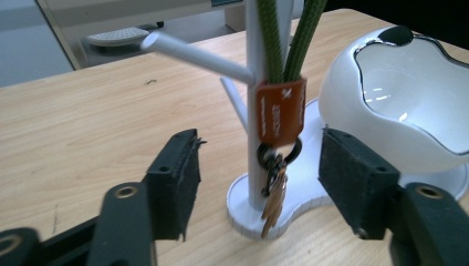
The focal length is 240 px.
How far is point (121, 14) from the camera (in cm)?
138.9
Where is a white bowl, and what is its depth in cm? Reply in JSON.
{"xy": [395, 92], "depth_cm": 24.9}
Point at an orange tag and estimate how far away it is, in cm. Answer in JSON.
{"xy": [280, 96], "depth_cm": 11.3}
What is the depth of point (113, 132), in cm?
28.4
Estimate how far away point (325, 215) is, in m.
0.206
